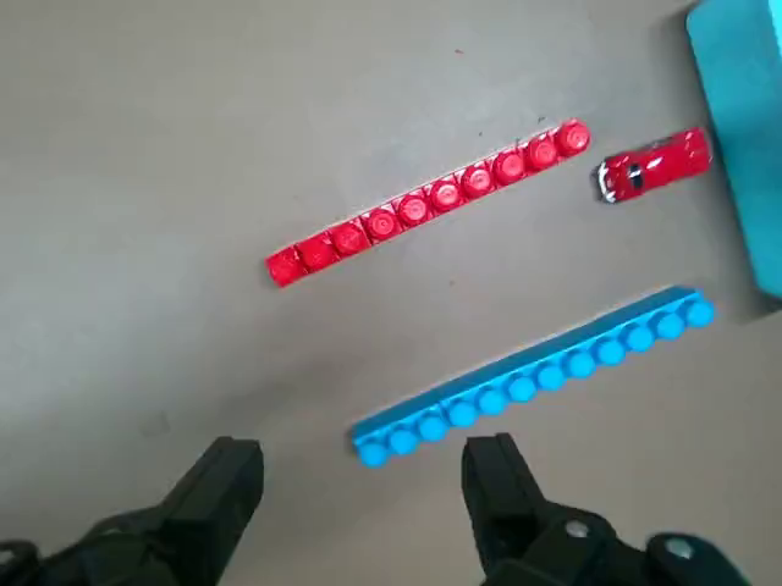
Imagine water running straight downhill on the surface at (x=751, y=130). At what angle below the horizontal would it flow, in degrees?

85 deg.

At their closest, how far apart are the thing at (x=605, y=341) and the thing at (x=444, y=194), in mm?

163 mm.

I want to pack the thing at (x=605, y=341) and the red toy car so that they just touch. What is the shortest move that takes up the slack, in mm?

104 mm.

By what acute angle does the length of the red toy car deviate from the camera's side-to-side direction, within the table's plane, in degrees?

22 deg.

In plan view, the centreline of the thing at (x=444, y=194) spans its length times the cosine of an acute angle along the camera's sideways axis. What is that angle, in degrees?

24 deg.

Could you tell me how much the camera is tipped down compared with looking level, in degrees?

79 deg.

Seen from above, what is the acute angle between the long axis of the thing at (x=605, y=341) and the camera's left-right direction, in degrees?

23 deg.

